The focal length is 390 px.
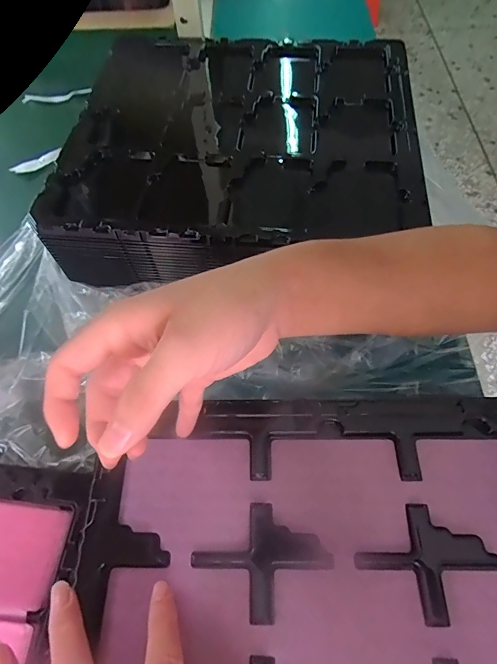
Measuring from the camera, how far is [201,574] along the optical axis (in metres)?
0.251

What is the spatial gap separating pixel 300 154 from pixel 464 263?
21.3 centimetres

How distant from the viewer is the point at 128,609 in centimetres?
24.0

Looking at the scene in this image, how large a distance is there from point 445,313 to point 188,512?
22.8 centimetres

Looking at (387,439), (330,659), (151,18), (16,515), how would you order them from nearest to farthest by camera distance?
1. (330,659)
2. (387,439)
3. (16,515)
4. (151,18)

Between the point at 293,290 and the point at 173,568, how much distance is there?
0.626ft

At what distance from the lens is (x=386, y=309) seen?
0.266 m

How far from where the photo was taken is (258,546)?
25.6 cm

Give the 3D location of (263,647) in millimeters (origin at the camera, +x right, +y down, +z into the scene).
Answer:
(9, 185, 233)

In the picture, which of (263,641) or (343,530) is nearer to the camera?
(263,641)

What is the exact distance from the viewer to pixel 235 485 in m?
0.276

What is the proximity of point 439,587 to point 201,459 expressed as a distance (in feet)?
0.558

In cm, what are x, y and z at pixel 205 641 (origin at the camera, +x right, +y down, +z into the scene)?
(-2.5, 18.2, 23.3)

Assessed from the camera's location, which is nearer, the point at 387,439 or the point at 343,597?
the point at 343,597

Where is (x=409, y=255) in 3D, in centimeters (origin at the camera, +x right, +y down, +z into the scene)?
(11.0, -5.2, 26.8)

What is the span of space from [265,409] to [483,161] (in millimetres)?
1705

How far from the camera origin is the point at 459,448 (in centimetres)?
28.4

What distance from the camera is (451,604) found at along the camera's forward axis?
0.239 metres

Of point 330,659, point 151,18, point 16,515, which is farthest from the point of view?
point 151,18

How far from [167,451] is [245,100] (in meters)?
0.400

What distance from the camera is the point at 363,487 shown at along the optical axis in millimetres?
274

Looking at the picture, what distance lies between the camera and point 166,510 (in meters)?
0.268

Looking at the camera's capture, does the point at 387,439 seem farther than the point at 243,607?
Yes
